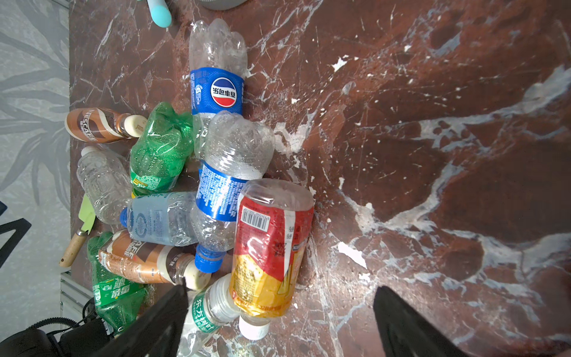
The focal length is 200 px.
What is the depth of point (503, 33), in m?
0.13
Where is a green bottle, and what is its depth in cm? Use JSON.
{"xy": [161, 150], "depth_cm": 22.8}
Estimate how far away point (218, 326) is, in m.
0.21
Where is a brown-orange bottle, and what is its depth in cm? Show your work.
Position in the image: (92, 124)
Opposite edges: (104, 142), (107, 109)
Size in pixels = √((107 - 104)² + (142 - 109)²) = 33 px
True size ≈ 5.3 cm
Distance from the camera = focal length × true size / size in pixels = 200 × 5.3 / 33 = 32.1 cm
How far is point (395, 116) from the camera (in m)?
0.16
